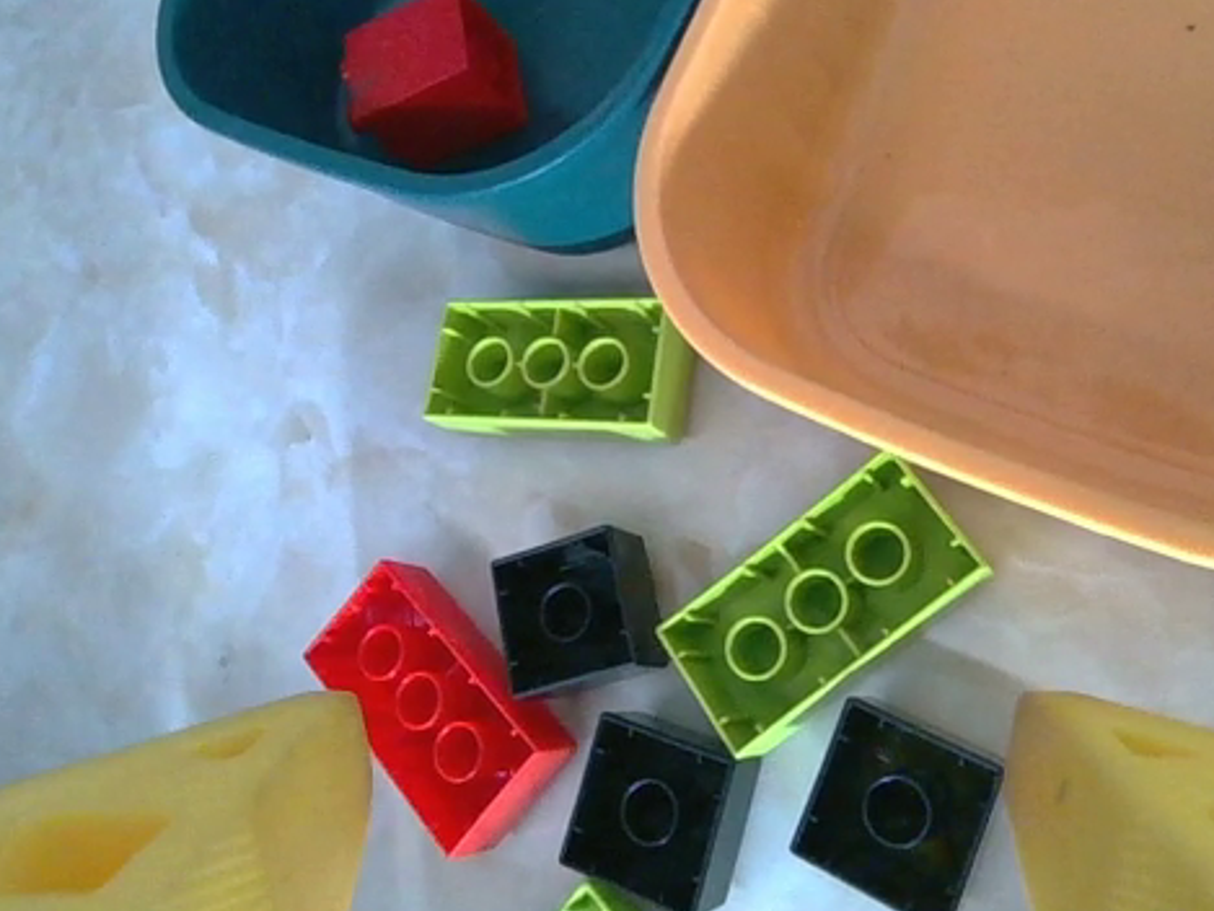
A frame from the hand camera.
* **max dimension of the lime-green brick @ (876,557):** 63 millimetres
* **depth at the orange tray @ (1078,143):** 233 millimetres
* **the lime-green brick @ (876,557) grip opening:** 31 millimetres
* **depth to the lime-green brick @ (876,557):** 210 millimetres
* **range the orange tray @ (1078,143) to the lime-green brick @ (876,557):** 106 millimetres
